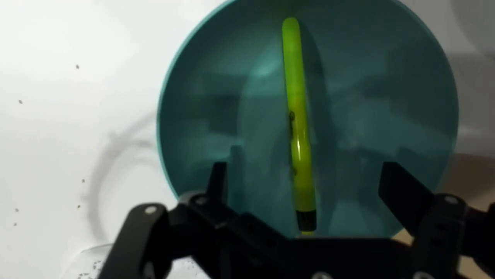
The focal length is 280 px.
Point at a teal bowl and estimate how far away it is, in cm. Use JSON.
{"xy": [382, 104], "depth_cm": 21.2}
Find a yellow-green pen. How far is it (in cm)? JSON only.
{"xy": [304, 200], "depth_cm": 19.5}
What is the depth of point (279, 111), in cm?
22.6
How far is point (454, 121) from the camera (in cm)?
17.1
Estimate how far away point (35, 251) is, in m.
0.26
